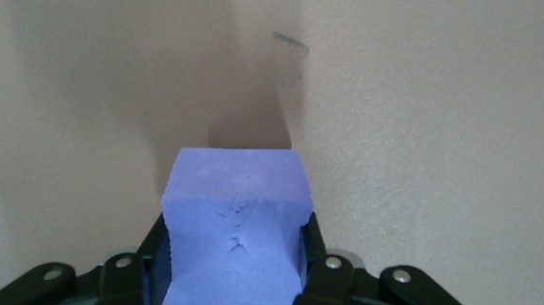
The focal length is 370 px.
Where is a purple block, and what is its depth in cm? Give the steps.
Pixel: (237, 205)
Edges: (171, 239), (300, 239)
Span in the image = 300 - 171 = 129 px
Actual span ≈ 4.9 cm
Distance from the camera = focal length · actual span / span in the image = 370 · 4.9 / 129 = 14.1 cm
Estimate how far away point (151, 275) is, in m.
0.121
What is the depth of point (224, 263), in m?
0.140
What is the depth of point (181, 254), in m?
0.138
